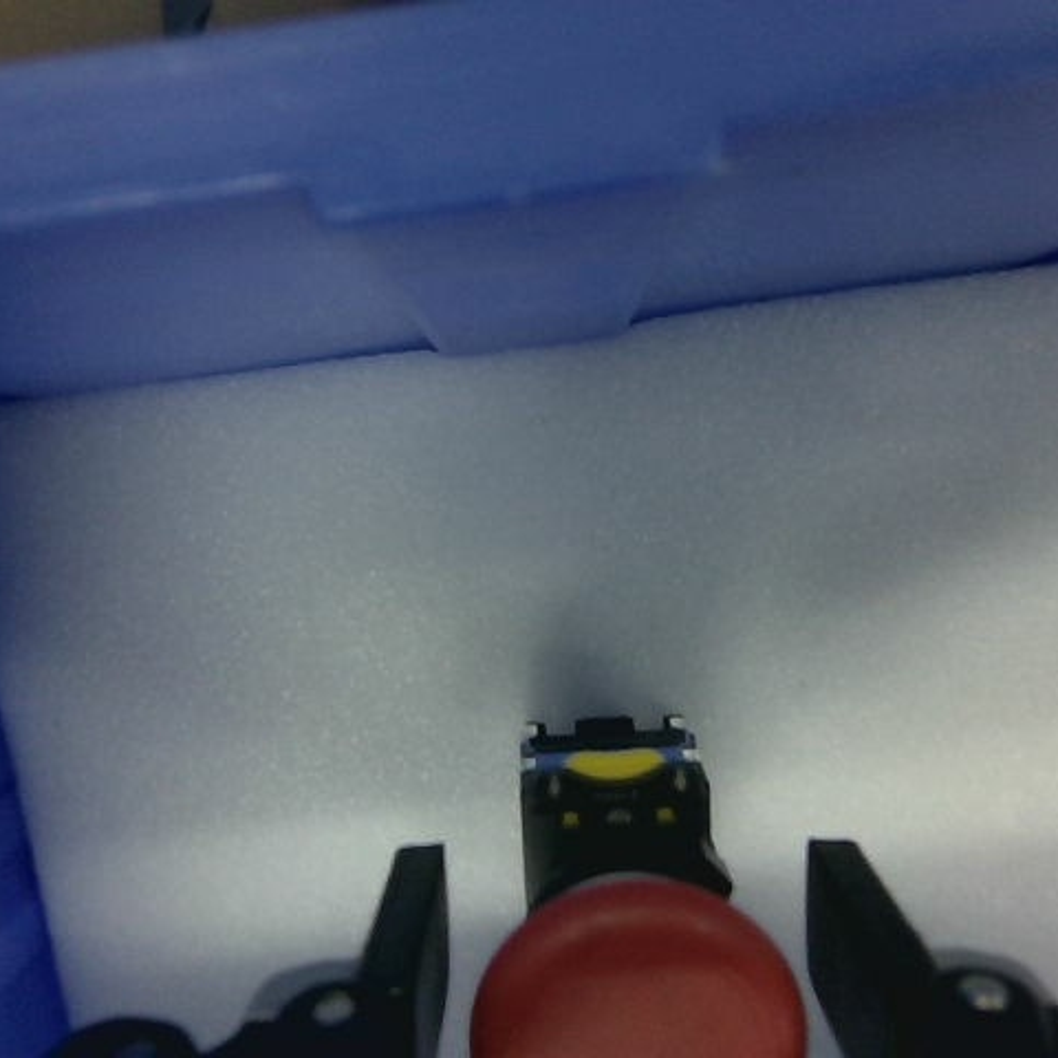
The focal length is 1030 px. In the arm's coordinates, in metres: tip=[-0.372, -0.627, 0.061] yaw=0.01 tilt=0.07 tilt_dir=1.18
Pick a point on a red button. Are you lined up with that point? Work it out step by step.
Red button: pixel (631, 979)
Spot straight below the gripper: (624, 898)
Gap right in the image ≈ -0.003 m
Gap up in the image ≈ 0.009 m (measured parallel to the ground, though from here the point appears below the landing spot)
Image right, in the arm's axes = (cos(yaw), sin(yaw)) = (cos(0.01), sin(0.01)) = (1.000, 0.010)
Image up, in the arm's axes = (-sin(yaw), cos(yaw)) = (-0.010, 1.000)
Move = gap right × image right + gap up × image up = -0.003 × (1.000, 0.010) + 0.009 × (-0.010, 1.000) = (-0.003, 0.009) m
New position = tip + move = (-0.372, -0.627) + (-0.003, 0.009) = (-0.375, -0.618) m
Distance to move = √((-0.003)² + 0.009²) = 0.009 m
Lined up (within 0.02 m)? 0.009 < 0.02, so yes
